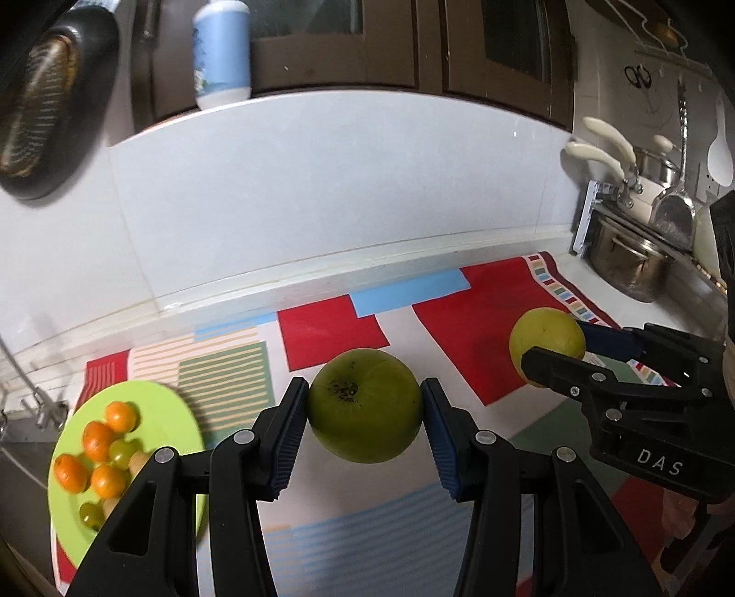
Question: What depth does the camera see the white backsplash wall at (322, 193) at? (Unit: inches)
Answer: Close to 10.9 in.

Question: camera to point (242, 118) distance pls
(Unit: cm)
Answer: I'd say 20.1 cm.

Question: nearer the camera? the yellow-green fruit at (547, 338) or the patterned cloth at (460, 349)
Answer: The yellow-green fruit.

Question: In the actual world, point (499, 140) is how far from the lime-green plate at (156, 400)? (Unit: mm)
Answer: The distance is about 504 mm.

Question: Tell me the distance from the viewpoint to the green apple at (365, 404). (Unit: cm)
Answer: The depth is 9.8 cm.

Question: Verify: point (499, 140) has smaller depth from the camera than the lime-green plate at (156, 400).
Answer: Nope.

